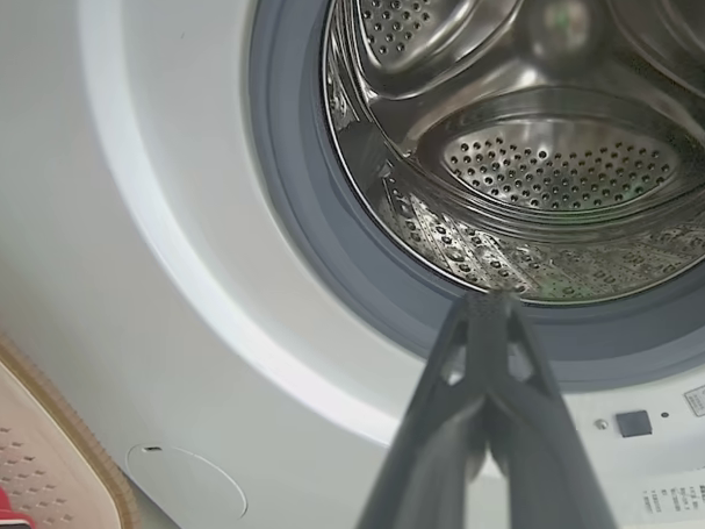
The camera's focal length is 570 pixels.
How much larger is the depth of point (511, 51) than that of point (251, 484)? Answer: 11.2 centimeters
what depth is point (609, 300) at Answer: 40.1 centimeters
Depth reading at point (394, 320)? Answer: 39.4 centimeters
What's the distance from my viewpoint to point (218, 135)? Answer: 36.4 centimeters
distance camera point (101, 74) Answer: 35.1 centimeters
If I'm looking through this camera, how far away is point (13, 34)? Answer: 34.7 centimeters
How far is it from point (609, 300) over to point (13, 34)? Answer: 39.6 centimeters
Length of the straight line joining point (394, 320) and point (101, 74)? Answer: 21.8 centimeters
